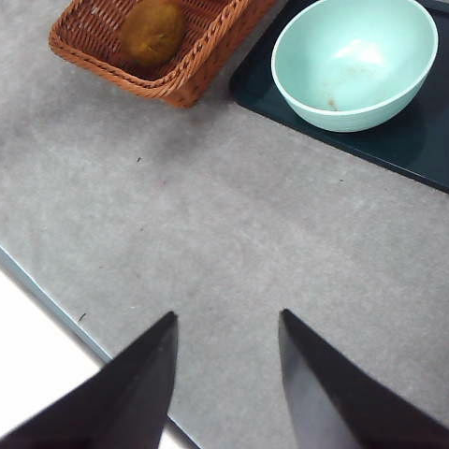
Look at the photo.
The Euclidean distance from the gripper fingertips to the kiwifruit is 36.7 cm.
